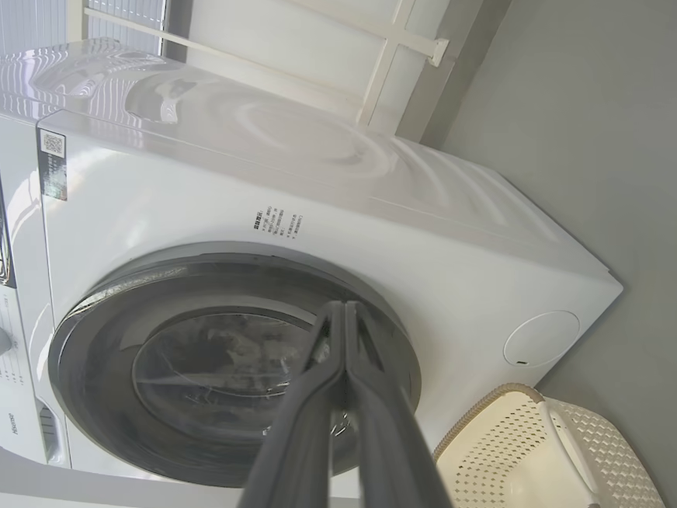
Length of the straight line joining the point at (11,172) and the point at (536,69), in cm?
85.2 cm

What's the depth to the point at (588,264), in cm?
47.1 cm

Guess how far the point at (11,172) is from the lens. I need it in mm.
334 mm

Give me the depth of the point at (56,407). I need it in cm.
51.0 cm

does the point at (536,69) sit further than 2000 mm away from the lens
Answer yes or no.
No

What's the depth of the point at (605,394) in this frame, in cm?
46.8 cm

